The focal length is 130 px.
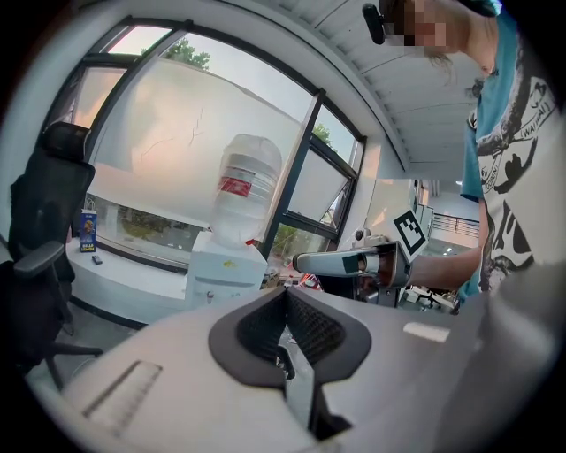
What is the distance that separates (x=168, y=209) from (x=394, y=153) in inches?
115.97

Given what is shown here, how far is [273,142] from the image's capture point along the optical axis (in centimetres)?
105.4

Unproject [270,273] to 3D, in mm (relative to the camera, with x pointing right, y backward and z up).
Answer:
(-128, -1129, -434)

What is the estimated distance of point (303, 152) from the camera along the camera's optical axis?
113.3 centimetres

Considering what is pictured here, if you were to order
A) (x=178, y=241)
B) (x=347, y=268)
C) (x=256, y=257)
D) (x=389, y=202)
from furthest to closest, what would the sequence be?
1. (x=389, y=202)
2. (x=178, y=241)
3. (x=256, y=257)
4. (x=347, y=268)

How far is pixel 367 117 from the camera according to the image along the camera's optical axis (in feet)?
4.08

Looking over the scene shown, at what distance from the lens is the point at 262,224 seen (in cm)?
59.1

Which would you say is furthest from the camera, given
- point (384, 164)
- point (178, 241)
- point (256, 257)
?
point (384, 164)

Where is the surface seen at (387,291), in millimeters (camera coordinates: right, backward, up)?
(144, -148, -94)

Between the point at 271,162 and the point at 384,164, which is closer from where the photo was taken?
the point at 271,162

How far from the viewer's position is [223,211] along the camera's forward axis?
473 mm

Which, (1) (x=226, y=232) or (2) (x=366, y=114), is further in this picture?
(2) (x=366, y=114)

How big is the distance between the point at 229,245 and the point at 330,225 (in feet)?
4.42

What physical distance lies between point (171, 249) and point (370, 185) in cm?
212.3

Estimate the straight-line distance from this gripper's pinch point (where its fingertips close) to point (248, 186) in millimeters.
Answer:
436

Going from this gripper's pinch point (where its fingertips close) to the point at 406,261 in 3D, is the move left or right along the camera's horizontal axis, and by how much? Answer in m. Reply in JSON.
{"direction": "right", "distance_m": 0.137}

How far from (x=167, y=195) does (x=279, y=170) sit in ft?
2.72

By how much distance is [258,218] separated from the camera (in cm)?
54.3

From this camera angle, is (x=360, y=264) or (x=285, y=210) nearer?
(x=360, y=264)

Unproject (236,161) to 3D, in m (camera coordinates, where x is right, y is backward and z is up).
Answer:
(-0.181, -0.460, 0.238)

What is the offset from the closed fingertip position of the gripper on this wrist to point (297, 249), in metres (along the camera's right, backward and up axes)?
(0.151, -1.519, -0.251)

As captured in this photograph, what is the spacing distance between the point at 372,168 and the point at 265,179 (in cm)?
158.0

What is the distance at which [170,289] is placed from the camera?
633 millimetres

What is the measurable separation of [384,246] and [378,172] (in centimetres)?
175.3

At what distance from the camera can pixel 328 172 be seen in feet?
4.71

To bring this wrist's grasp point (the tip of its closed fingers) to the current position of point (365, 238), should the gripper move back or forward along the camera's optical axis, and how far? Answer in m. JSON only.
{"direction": "forward", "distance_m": 0.075}

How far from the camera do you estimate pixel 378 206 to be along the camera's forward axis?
128.4cm
